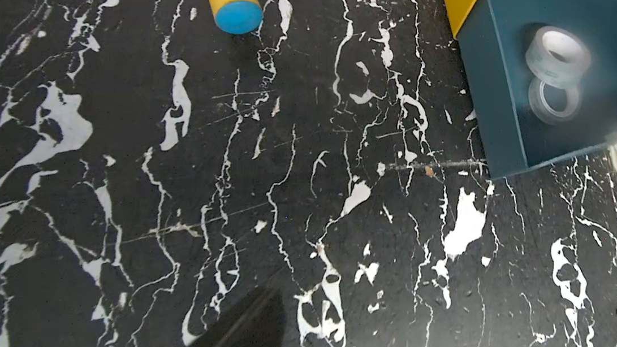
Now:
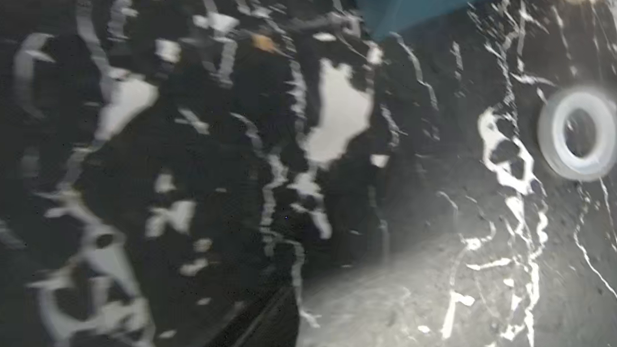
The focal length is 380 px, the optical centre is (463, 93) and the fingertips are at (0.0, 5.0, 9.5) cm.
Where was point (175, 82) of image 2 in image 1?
[381, 188]
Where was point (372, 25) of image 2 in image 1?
[495, 171]
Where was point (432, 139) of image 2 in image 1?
[519, 253]
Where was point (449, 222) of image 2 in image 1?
[526, 317]
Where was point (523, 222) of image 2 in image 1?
[577, 331]
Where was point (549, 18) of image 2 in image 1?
[604, 180]
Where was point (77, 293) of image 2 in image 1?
[313, 308]
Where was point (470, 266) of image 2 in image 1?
out of view
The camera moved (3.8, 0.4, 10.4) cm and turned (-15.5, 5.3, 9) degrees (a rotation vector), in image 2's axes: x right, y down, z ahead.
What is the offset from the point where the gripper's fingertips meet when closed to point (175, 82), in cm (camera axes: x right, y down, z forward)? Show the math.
Match in image 1: (381, 188)
Lens distortion: small
Corrected for the turn = (381, 188) rotated by (15.5, -5.3, -9) degrees = (355, 99)
Disparity in x = 355 - 175 = 180 px
Pixels from centre = 355 - 463 = -108 px
Depth = (focal length · move right - pixels from centre · move ahead) / disparity = (380 · 3.8 - (-108) · 10.4) / 180 = (1444 - (-1123.2)) / 180 = 2567.2 / 180 = 14.3 cm
Right of the camera = (x - centre x) · depth / focal length = (175 - 463) · 14.3 / 380 = -10.8 cm
Down from the camera = (y - centre y) · depth / focal length = (82 - 93) · 14.3 / 380 = -0.4 cm
From the fingertips = (right, down, depth) - fingertips = (-10.8, -0.4, 14.3) - (0.0, 5.0, 9.5) = (-10.8, -5.4, 4.8) cm
Would closing now pinch that exact spot? no
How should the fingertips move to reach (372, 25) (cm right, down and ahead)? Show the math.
Match in image 1: (495, 171)
Lens distortion: small
Corrected for the turn = (495, 171) rotated by (15.5, -5.3, -9) degrees = (463, 64)
Disparity in x = 463 - 372 = 91 px
Pixels from centre = 463 - 463 = 0 px
Depth = (focal length · move right - pixels from centre · move ahead) / disparity = (380 · 3.8 - 0 · 10.4) / 91 = (1444 - 0) / 91 = 1444 / 91 = 15.9 cm
Right of the camera = (x - centre x) · depth / focal length = (372 - 463) · 15.9 / 380 = -3.8 cm
Down from the camera = (y - centre y) · depth / focal length = (25 - 93) · 15.9 / 380 = -2.8 cm
From the fingertips = (right, down, depth) - fingertips = (-3.8, -2.8, 15.9) - (0.0, 5.0, 9.5) = (-3.8, -7.8, 6.4) cm
Would closing now pinch that exact spot? no
